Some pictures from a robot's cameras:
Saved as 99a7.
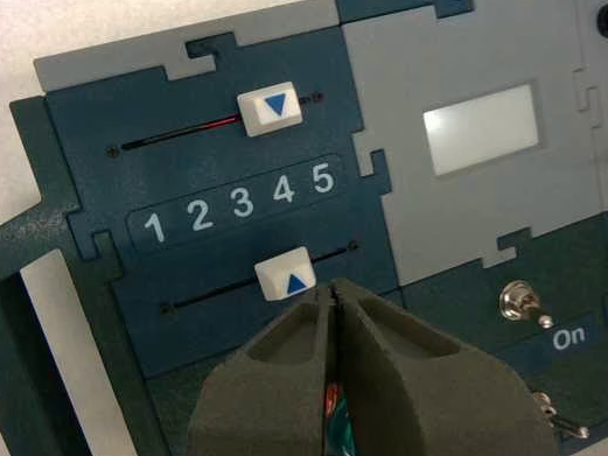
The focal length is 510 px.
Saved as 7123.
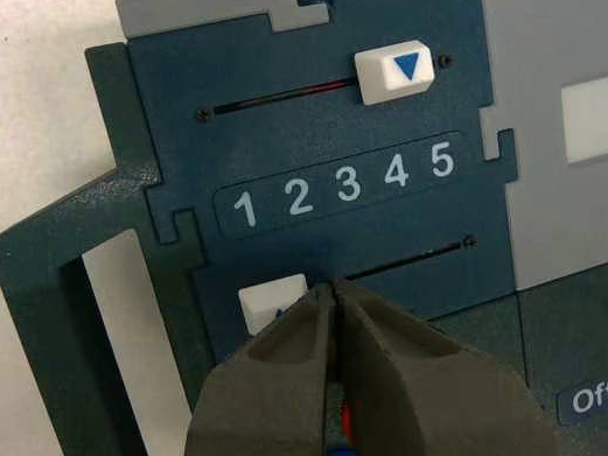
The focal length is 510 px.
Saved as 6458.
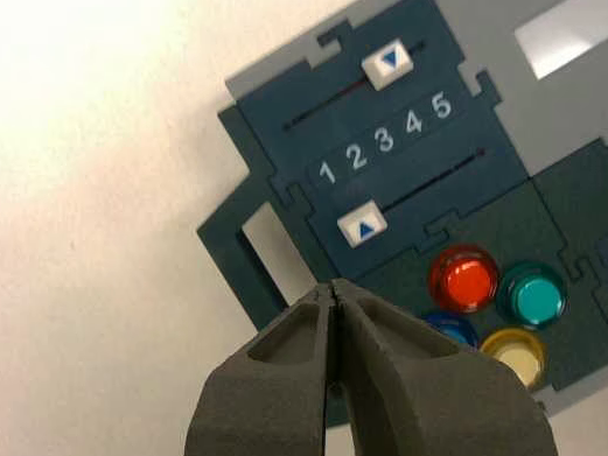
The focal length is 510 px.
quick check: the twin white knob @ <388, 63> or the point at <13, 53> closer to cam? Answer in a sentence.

The twin white knob @ <388, 63> is nearer.

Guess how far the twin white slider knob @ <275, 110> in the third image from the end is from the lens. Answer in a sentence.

I'd say 15.6 cm.

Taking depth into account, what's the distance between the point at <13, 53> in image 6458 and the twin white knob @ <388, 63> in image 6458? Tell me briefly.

~23.7 cm

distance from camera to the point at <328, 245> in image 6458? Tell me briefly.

Estimated at 23.6 cm.

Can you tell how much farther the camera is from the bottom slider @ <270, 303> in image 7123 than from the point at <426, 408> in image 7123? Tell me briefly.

Roughly 6.8 cm farther from the camera.

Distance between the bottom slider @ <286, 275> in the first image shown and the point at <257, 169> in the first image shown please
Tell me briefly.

~3.8 cm

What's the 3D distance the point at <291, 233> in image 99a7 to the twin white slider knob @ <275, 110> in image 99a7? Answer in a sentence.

The distance is about 4.6 cm.

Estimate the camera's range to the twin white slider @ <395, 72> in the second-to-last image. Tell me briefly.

About 12.6 cm.

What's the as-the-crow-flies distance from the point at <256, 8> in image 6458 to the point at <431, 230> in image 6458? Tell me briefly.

Just about 17.4 cm.

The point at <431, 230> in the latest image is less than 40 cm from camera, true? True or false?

True.

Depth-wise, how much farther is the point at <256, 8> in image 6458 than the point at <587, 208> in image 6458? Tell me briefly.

Roughly 6.7 cm.

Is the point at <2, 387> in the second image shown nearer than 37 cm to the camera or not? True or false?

True.

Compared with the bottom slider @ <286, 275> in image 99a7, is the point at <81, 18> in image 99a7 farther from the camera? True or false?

True.

